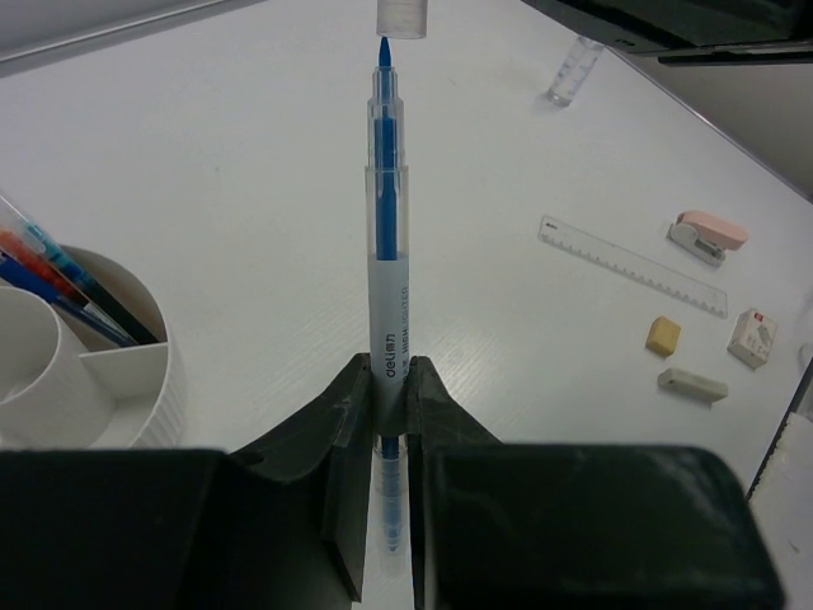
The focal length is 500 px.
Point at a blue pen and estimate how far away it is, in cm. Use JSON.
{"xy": [388, 242], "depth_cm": 11.6}
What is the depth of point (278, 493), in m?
0.047
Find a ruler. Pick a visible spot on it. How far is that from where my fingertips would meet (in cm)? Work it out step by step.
Where the fingertips would meet: pixel (390, 366), depth ≈ 14.9 cm
Ruler: pixel (557, 234), depth ≈ 49.6 cm
Ahead = object depth − fingertip depth = 49.6 − 14.9 = 34.7 cm
Right of the fingertips ≈ 15.3 cm
Down from the fingertips ≈ -9.3 cm
Straight-line distance = √(ahead² + right² + down²) = √(34.7² + 15.3² + (-9.3)²) = 39.0 cm
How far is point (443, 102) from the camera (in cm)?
55.8
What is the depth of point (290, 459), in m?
0.073
